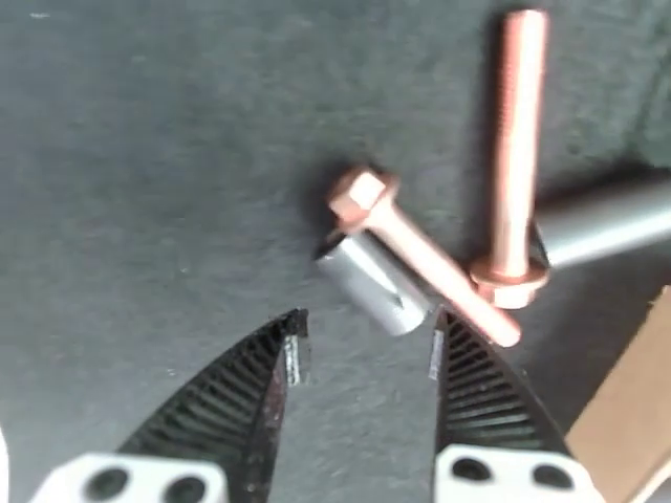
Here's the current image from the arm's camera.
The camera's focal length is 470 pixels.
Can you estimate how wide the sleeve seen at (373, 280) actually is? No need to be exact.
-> 2 cm
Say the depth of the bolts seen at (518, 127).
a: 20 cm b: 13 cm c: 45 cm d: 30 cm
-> b
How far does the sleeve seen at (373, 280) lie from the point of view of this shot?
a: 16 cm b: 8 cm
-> a
